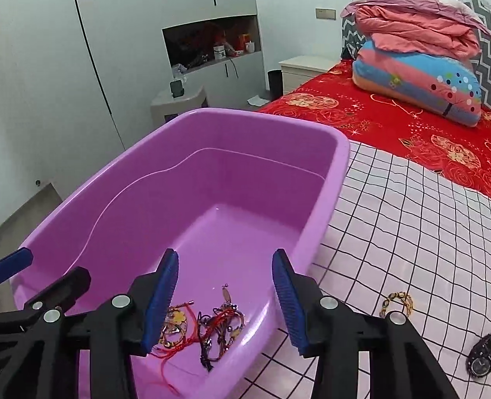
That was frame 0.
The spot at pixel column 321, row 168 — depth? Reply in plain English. The spot at pixel column 321, row 168 sits about 29.7 cm away.
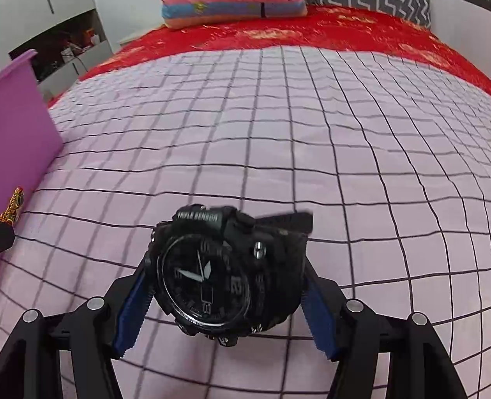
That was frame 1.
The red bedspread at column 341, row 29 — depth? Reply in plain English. I'd say 68.7 cm.
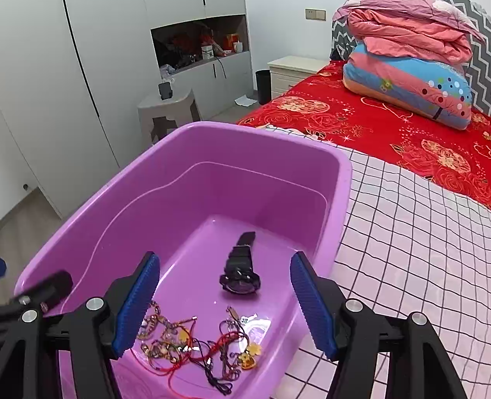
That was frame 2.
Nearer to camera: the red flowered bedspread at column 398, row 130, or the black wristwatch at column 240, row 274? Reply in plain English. The black wristwatch is nearer the lens.
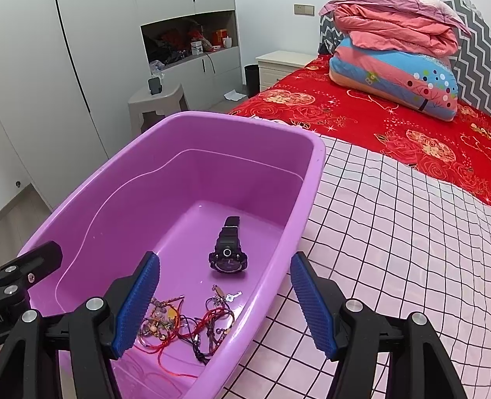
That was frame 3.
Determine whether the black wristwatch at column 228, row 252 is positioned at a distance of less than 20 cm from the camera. nope
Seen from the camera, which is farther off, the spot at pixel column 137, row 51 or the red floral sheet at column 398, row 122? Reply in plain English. Probably the spot at pixel column 137, row 51.
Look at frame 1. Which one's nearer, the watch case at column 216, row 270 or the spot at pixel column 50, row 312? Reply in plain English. Looks like the watch case at column 216, row 270.
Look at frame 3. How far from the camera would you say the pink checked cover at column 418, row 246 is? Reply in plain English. Close to 37.1 cm.
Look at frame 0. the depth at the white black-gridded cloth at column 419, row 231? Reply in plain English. Roughly 35.8 cm.
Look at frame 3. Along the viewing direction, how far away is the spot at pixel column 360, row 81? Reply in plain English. I'd estimate 85.9 cm.
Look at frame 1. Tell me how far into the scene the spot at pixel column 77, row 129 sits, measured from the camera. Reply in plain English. That's 34.0 cm.
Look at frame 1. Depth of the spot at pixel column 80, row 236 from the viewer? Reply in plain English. 20.0 cm, roughly.
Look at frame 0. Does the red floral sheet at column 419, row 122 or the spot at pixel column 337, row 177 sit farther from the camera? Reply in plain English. The red floral sheet at column 419, row 122 is more distant.
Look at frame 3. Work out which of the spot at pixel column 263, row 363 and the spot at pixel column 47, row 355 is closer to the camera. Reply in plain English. Pretty sure it's the spot at pixel column 47, row 355.
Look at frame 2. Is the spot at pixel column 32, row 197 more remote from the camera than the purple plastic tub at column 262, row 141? yep
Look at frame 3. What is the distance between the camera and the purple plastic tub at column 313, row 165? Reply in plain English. Roughly 24.8 cm from the viewpoint.
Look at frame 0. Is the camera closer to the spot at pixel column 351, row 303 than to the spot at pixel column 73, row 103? yep
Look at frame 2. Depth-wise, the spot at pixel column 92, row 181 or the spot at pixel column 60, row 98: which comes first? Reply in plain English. the spot at pixel column 60, row 98
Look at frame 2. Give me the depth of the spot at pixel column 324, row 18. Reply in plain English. That's 138.6 cm.
